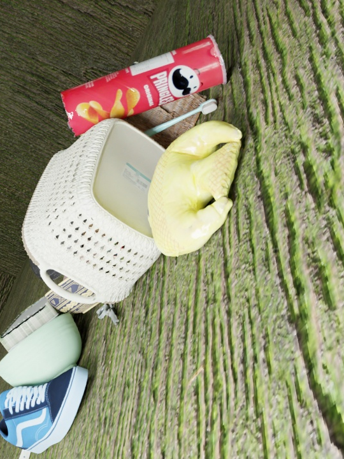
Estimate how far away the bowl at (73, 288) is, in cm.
97.9
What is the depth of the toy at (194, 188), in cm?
66.6
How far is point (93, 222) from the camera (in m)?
0.736
